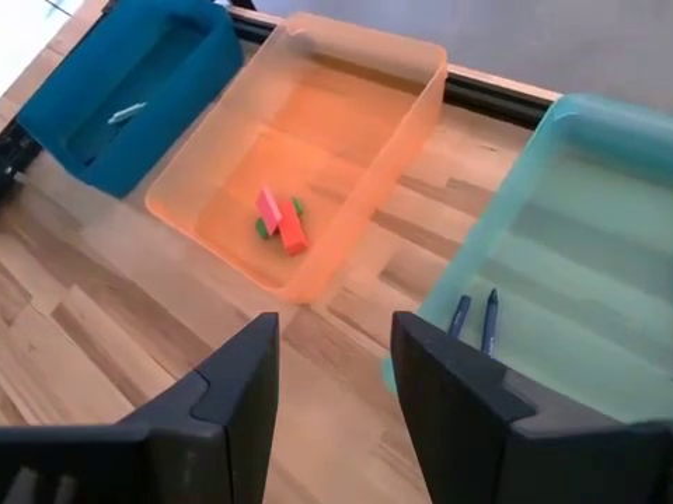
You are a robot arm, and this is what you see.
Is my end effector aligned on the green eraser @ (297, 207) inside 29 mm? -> No.
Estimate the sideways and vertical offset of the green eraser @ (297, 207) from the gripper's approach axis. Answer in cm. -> 1.1 cm to the left, then 6.0 cm down.
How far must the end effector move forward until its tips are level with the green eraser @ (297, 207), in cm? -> 33.6 cm.
